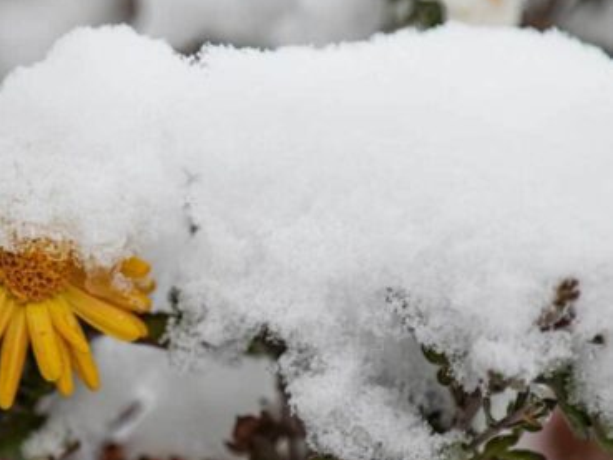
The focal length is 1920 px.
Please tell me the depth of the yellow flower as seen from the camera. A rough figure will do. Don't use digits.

thirty-three centimetres

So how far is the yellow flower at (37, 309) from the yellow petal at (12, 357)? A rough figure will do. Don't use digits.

one centimetre

